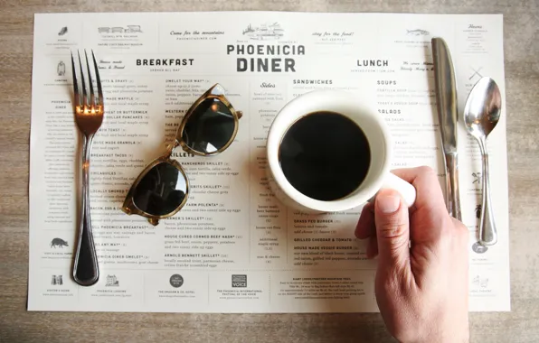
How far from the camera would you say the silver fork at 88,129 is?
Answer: 0.530 m
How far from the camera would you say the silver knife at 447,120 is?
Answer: 0.527 m
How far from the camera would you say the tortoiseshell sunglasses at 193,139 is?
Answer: 0.515 m
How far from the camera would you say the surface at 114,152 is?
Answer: 0.532 m
